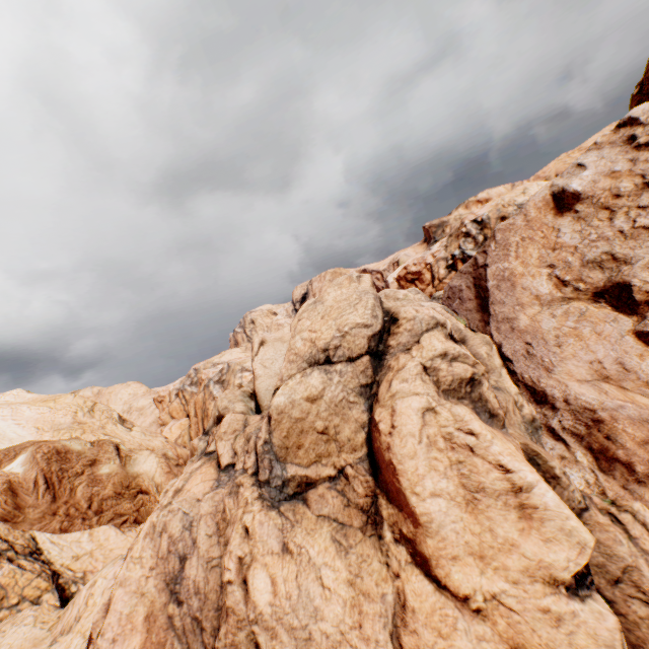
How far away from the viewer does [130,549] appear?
259 inches

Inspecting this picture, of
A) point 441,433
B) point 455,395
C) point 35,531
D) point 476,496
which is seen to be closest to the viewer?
point 476,496

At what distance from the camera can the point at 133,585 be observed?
239 inches

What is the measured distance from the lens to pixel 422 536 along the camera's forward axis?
4.47 m

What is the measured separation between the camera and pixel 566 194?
668 centimetres

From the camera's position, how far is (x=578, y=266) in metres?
6.44

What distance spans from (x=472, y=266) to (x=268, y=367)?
20.6 feet

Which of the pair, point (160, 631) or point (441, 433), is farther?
point (160, 631)

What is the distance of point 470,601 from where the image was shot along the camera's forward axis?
3930 mm

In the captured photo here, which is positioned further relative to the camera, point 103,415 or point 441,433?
point 103,415

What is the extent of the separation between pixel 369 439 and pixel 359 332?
203 centimetres

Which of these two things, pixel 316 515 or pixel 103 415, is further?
pixel 103 415

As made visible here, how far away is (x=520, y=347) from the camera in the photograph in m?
6.62

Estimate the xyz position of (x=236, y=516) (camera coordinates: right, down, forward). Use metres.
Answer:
(-1.72, 3.77, 6.37)

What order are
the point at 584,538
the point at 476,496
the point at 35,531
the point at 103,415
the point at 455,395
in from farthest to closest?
the point at 103,415 > the point at 35,531 > the point at 455,395 > the point at 476,496 > the point at 584,538

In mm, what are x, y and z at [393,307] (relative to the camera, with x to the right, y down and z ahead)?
(1549, -373, 7238)

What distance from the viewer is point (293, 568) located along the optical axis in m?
5.25

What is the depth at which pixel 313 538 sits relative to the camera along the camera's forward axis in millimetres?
5566

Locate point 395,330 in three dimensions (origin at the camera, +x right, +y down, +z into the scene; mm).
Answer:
(1383, 108, 6277)

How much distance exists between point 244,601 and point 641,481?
6.47 m

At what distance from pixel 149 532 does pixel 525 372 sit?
8.23m

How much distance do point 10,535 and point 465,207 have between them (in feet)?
292

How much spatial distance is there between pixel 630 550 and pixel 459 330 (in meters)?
4.25
